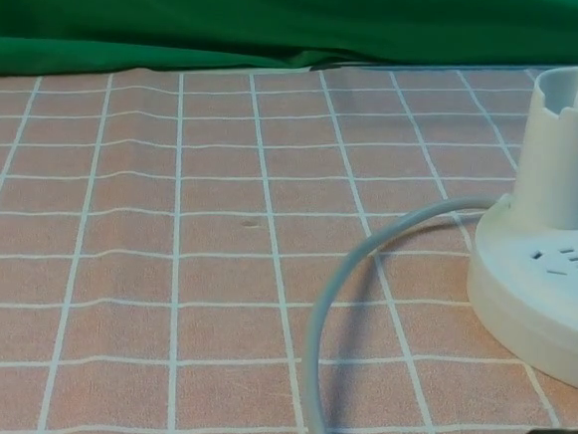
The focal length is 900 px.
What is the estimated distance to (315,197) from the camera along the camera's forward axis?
470 mm

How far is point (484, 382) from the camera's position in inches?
13.86

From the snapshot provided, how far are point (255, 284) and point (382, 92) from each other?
0.231m

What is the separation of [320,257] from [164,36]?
10.31 inches

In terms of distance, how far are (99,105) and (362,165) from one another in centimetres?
17.0

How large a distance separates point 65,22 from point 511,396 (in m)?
0.403

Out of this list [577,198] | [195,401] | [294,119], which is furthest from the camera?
[294,119]

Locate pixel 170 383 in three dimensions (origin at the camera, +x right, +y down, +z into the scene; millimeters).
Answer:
(-46, 64, 341)

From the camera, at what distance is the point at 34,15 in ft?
1.973

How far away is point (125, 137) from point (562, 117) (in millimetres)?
251

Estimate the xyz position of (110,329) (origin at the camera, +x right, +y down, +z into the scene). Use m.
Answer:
(-0.074, 0.047, 0.367)

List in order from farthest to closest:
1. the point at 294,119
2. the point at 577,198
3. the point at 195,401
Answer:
1. the point at 294,119
2. the point at 577,198
3. the point at 195,401

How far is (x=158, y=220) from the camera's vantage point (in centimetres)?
44.3

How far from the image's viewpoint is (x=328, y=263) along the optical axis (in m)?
0.418

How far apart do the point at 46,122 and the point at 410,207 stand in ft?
0.729

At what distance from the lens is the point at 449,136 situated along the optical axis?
536 mm

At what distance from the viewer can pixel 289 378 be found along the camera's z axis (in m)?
0.347

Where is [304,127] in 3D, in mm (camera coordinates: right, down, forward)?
(9, -53, 542)

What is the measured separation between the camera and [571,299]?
0.352 m

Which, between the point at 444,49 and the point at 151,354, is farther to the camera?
the point at 444,49

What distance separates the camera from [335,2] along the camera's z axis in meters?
0.622
